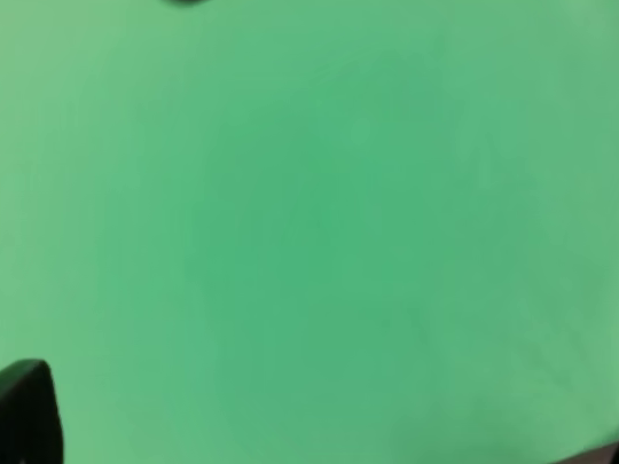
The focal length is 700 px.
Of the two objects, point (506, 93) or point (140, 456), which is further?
point (506, 93)

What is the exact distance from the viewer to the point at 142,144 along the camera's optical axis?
37.5 centimetres

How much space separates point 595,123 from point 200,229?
8.41 inches

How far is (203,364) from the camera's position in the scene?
1.137 feet

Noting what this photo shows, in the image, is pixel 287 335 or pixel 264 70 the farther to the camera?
pixel 264 70

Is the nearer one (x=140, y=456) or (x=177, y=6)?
(x=140, y=456)

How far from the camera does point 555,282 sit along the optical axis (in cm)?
34.9

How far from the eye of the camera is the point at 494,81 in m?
0.375

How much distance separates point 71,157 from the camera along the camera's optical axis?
1.229ft

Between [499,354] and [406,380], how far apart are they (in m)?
0.047

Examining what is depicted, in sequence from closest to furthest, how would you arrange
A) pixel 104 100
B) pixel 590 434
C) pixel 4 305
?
pixel 590 434, pixel 4 305, pixel 104 100

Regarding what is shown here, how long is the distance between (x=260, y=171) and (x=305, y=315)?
8.0 centimetres

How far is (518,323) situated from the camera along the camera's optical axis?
1.133 feet

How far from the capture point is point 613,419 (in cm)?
33.4

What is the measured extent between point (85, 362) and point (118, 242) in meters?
0.062

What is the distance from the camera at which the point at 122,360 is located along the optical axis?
13.72 inches

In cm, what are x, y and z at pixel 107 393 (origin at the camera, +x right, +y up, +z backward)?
(-9.9, -7.9, -34.5)

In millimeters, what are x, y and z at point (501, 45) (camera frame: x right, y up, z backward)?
(104, 101, -379)

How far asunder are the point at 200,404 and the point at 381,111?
0.583 ft

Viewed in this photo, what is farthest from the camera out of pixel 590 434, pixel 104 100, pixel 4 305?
pixel 104 100

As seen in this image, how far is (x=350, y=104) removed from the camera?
0.375 metres

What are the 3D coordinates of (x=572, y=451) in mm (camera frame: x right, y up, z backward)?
(123, -103, -331)

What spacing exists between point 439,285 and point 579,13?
0.170 meters
